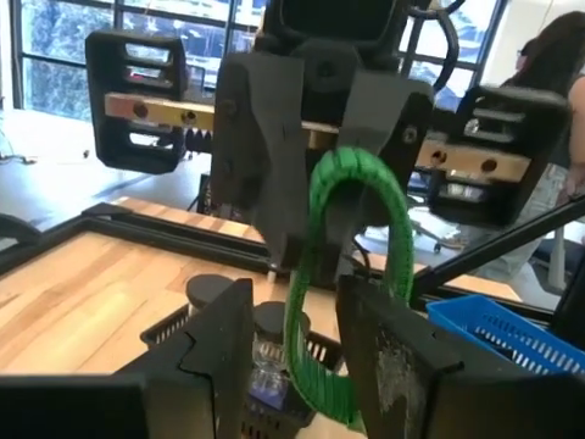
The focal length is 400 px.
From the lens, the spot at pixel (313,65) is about 0.152 m away.
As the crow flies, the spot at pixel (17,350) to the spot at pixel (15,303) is 0.084 m.
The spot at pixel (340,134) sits 0.129 m from the camera.
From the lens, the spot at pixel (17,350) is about 0.343 m away.
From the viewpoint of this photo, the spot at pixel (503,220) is 0.176 m away.
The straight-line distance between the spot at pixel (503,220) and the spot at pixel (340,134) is 0.093 m.
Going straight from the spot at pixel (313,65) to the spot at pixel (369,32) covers 0.029 m.
